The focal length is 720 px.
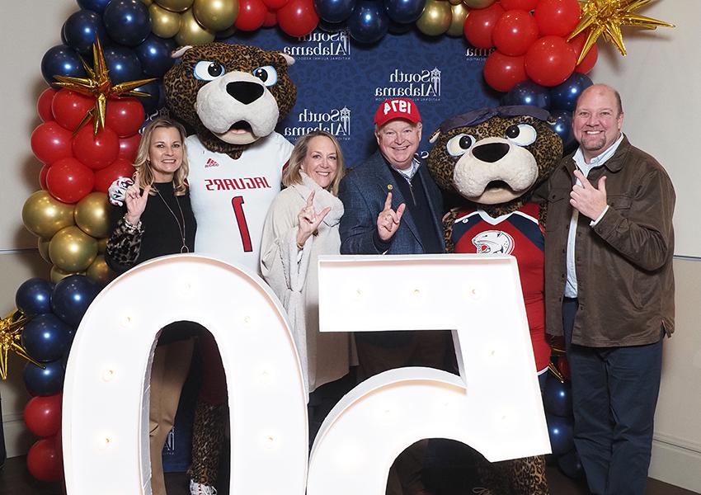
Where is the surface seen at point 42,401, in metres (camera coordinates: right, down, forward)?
(-1.30, 0.65, 3.03)

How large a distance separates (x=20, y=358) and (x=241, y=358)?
6.89 ft

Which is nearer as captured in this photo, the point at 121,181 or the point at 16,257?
the point at 121,181

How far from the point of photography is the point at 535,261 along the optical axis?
2.91 meters

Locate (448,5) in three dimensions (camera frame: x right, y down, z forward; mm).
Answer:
(449, -1112, 3305)

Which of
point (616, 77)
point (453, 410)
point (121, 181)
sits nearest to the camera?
point (453, 410)

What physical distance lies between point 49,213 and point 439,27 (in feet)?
6.19

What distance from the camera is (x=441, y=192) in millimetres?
3170

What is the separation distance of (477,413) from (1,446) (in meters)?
2.39

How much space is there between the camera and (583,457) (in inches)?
117

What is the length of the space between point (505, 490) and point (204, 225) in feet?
5.45

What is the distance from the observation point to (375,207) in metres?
2.81

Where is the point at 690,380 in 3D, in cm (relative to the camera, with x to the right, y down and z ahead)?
(150, 59, 318)

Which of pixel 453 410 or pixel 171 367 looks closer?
pixel 453 410

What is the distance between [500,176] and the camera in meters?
2.80

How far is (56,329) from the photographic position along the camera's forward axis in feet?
9.53

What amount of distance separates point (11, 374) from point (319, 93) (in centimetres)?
204

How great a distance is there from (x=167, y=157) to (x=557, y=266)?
5.18 feet

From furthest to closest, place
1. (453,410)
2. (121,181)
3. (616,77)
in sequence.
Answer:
(616,77) → (121,181) → (453,410)

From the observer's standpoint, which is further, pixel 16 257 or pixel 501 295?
pixel 16 257

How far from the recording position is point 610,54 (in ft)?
11.3

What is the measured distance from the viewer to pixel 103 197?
9.50ft

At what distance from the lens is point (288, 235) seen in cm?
261
